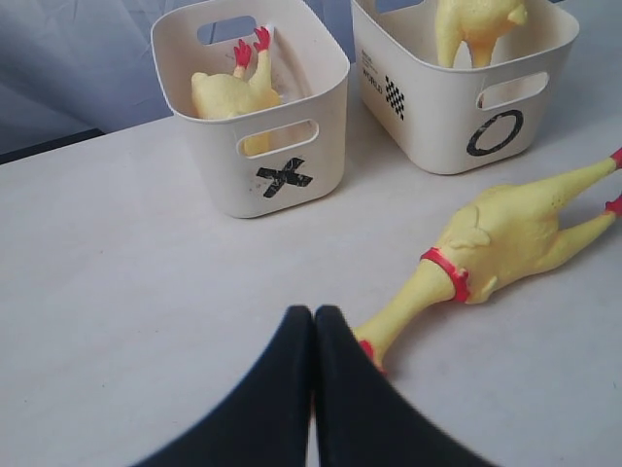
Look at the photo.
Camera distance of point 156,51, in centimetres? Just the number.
51.6
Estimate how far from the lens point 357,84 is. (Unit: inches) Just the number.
27.1
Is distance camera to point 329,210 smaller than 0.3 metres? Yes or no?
No.
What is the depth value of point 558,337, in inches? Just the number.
16.0
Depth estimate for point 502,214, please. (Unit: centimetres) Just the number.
39.5
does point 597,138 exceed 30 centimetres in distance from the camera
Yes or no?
Yes.
